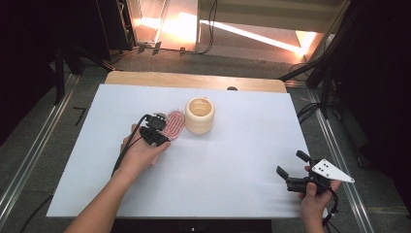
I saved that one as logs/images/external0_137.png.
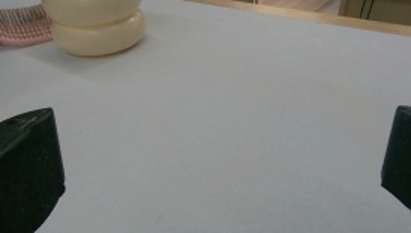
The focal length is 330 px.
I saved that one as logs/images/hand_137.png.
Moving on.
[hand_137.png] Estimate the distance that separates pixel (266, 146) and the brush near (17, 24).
34.2 centimetres
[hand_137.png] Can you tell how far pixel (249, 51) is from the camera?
34.3 centimetres
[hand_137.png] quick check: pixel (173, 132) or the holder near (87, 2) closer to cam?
Pixel (173, 132)
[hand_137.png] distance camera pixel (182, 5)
49.1 centimetres
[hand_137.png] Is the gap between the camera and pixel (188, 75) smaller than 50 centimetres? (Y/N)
Y
